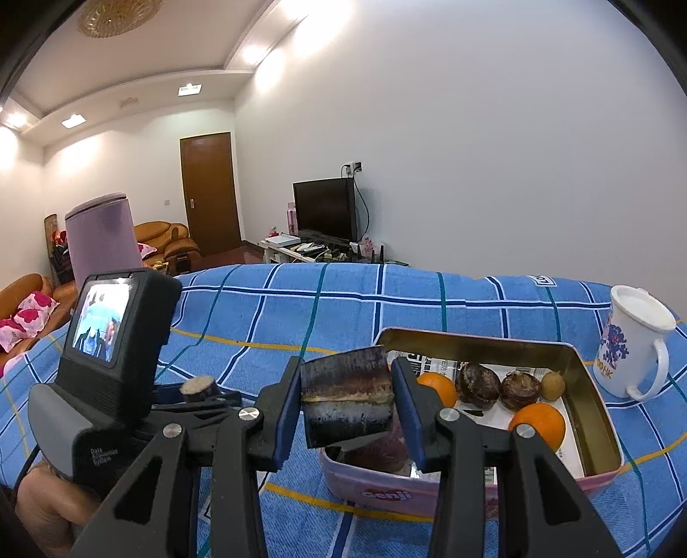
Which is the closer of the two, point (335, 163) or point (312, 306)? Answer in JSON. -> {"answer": "point (312, 306)"}
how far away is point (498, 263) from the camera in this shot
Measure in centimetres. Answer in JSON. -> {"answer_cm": 113.9}
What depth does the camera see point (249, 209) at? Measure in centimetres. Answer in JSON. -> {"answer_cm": 373.9}
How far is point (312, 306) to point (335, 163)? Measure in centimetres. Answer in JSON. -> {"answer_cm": 186.3}
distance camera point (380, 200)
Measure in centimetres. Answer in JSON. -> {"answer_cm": 164.1}
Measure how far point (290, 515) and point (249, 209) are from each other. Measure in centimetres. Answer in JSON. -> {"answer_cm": 418.2}
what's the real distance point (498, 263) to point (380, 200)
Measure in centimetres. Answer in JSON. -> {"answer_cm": 86.1}
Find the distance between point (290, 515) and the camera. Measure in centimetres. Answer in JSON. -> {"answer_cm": 12.1}
